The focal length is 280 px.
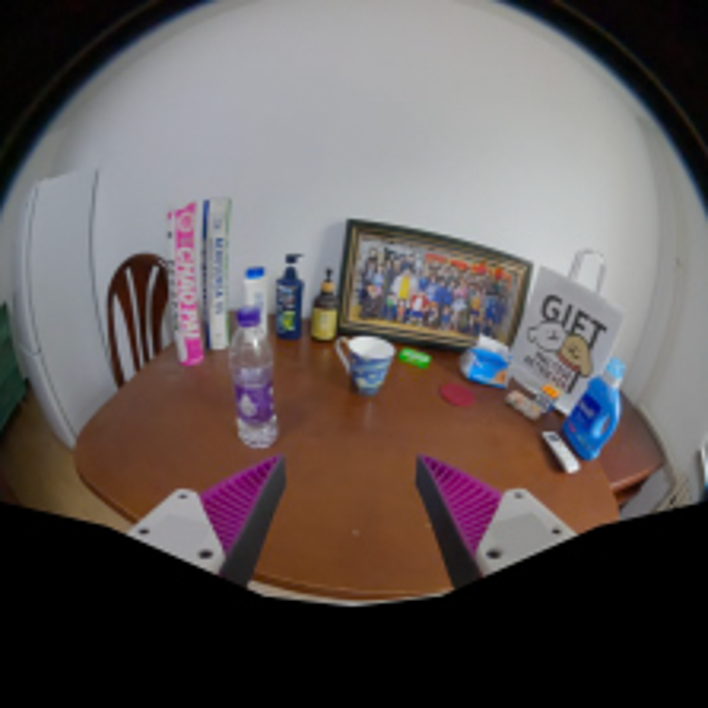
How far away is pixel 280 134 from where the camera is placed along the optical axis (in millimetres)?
627

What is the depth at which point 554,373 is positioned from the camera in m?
0.616

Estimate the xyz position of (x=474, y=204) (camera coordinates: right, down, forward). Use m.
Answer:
(0.382, -0.472, 0.724)

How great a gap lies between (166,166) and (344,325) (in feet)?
2.925

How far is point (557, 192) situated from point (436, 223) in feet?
1.769

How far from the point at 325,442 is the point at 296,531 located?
0.581 ft

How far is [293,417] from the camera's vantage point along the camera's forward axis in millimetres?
508

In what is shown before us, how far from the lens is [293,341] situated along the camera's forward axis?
76.4 centimetres

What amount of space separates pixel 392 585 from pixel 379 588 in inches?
0.67

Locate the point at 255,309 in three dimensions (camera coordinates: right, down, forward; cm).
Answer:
(-13.1, -5.9, 35.1)

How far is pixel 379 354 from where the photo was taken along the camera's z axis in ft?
1.928

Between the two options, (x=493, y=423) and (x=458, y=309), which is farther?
(x=458, y=309)

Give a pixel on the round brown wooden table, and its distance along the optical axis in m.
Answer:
[347, 477], 0.406 m

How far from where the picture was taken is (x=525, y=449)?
0.490m

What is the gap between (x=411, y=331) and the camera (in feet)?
2.731

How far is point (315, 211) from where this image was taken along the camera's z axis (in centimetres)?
75.1

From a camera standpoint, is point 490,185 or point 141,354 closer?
point 490,185

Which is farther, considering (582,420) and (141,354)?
(141,354)
